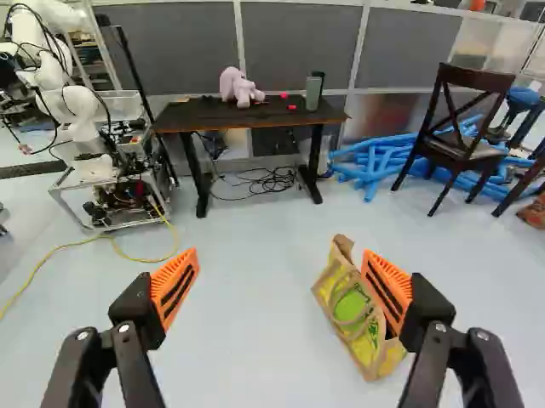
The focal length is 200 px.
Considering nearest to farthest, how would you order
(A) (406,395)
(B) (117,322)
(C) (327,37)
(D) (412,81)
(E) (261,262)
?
(A) (406,395)
(B) (117,322)
(E) (261,262)
(C) (327,37)
(D) (412,81)

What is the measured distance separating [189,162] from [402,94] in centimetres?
181.0

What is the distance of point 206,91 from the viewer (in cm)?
146.6

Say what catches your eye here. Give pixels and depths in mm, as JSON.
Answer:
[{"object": "lilac plush toy", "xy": [240, 87], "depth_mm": 1268}, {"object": "grey-green tumbler", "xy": [314, 90], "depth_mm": 1196}]

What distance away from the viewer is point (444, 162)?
4.349 ft

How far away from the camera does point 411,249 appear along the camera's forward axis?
126.8 cm

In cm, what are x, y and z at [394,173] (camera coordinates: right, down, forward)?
(99.3, -33.7, 177.7)

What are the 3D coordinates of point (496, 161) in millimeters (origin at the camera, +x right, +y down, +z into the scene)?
(1456, -348, 1345)

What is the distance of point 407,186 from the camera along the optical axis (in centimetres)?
179.0

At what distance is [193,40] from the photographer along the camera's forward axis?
126.1cm

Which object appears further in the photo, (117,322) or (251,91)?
(251,91)

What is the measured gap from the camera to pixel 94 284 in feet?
3.50

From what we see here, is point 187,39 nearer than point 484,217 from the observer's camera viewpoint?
Yes

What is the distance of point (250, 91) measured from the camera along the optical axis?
4.238ft

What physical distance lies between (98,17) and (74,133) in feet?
1.87

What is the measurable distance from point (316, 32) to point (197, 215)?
1479 mm

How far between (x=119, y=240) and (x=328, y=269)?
1.29 meters

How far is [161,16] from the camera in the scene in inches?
45.29
